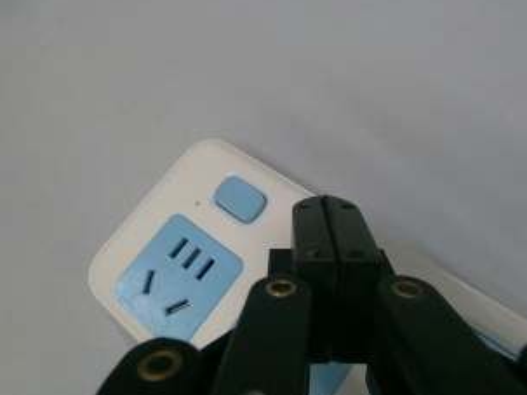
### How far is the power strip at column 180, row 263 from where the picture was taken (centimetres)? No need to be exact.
12 cm

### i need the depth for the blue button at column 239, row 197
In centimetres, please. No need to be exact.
13 cm

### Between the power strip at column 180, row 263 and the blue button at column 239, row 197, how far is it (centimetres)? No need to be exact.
3 cm

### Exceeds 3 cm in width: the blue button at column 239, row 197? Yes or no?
no

